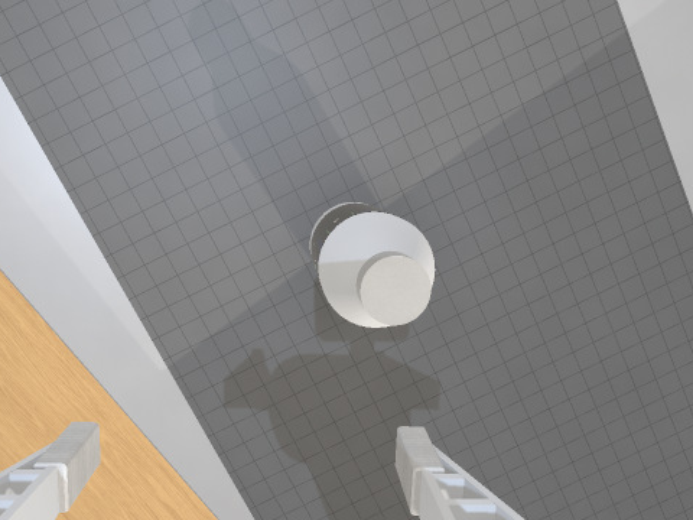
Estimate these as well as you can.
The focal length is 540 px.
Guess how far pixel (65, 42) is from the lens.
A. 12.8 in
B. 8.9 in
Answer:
A.
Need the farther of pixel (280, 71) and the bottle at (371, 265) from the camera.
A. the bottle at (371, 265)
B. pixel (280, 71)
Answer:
B.
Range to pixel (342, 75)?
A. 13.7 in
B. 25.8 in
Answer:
A.
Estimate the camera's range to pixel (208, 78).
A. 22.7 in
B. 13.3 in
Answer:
B.
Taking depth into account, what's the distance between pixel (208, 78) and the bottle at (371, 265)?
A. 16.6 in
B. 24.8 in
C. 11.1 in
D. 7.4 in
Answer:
D.
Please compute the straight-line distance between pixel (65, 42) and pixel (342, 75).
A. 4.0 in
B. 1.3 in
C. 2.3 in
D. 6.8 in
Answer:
D.
